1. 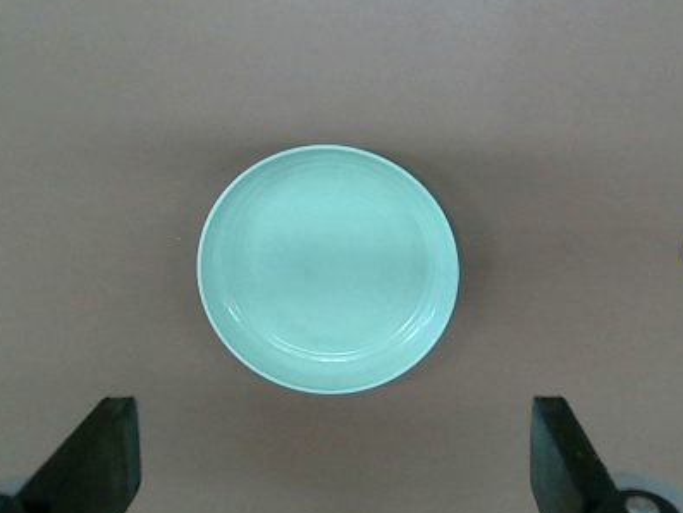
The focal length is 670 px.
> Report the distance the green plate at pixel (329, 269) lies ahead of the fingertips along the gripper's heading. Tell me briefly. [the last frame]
I'd say 14.1 in.
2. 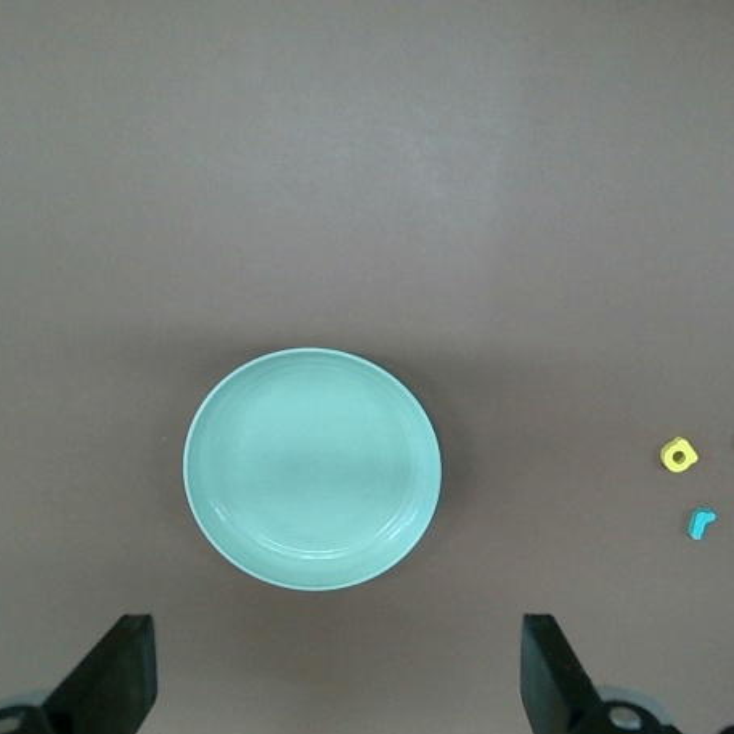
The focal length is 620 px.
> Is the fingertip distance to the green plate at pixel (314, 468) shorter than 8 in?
no
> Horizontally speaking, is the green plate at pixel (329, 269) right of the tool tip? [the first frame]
no
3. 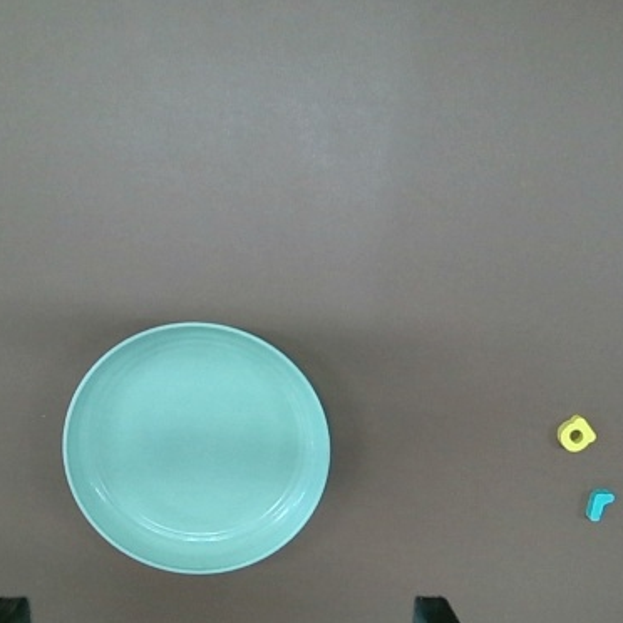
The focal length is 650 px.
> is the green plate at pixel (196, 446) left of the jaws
yes
